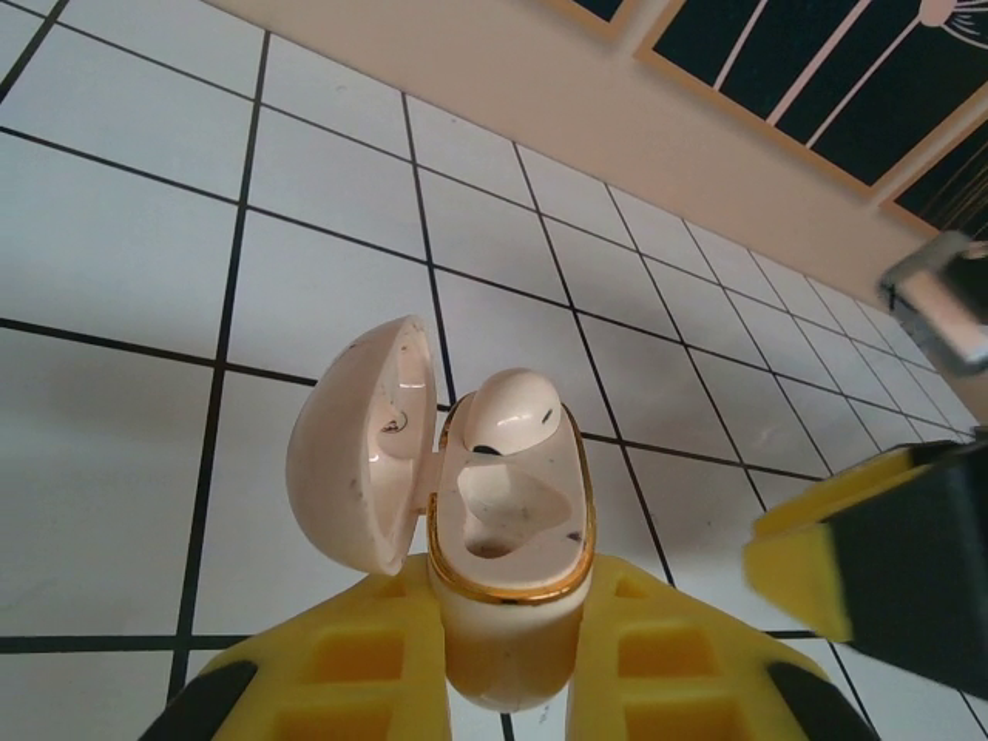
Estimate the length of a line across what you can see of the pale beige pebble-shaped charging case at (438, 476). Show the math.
Real span ≈ 4.6 cm
Edge pixels: (331, 367), (578, 617)
Span in pixels = √((578 − 331)² + (617 − 367)²) = 351 px
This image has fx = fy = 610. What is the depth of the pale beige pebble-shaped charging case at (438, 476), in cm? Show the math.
Depth = focal length × real span ÷ span in pixels = 610 × 4.6 ÷ 351 = 8.0 cm
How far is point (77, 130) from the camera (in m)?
0.266
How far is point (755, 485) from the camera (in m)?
0.365
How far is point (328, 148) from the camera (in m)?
0.359
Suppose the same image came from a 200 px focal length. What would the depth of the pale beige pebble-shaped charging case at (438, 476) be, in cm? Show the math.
Depth = focal length × real span ÷ span in pixels = 200 × 4.6 ÷ 351 = 2.6 cm
